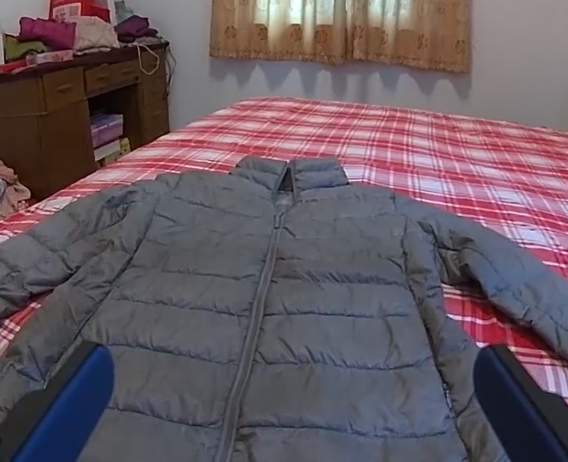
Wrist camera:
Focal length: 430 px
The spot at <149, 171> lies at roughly 0.823 m from the camera.
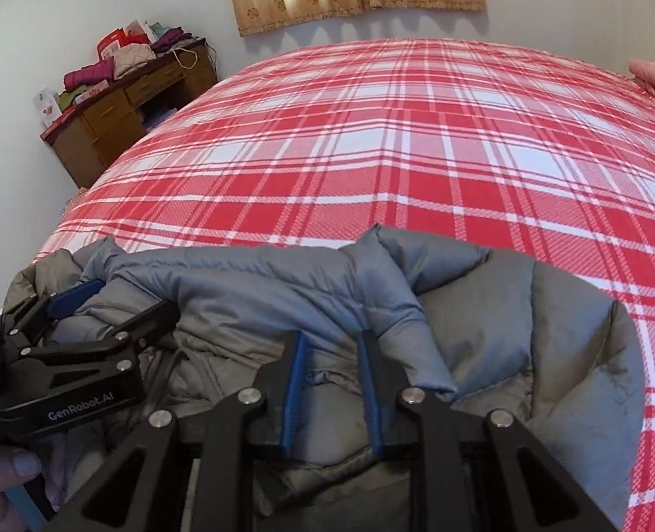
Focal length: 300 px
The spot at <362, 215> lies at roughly 0.161 m from the camera.
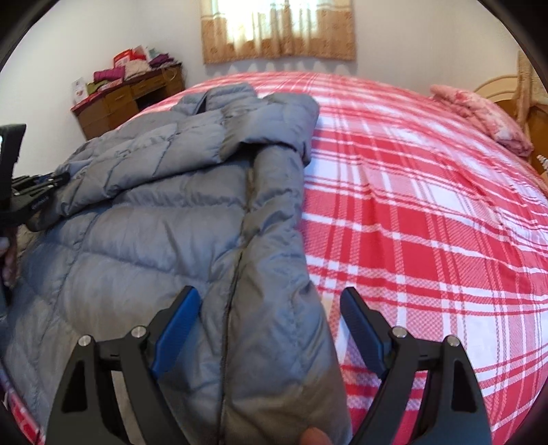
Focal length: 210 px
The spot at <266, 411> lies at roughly 0.066 m from the camera.
